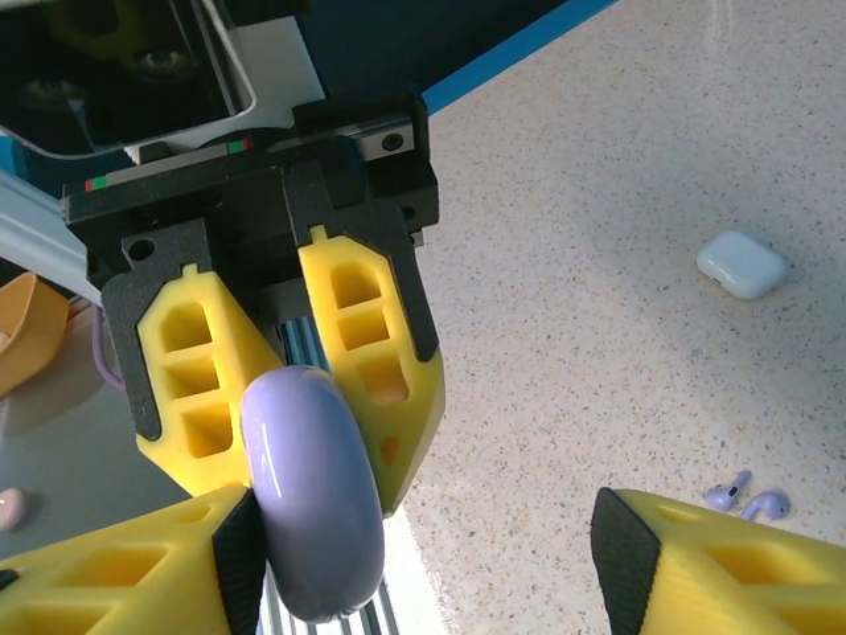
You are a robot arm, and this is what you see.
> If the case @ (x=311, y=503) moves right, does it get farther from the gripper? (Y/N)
N
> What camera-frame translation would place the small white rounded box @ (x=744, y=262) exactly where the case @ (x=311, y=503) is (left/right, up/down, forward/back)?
Left by 266 millimetres, down by 76 millimetres, back by 312 millimetres
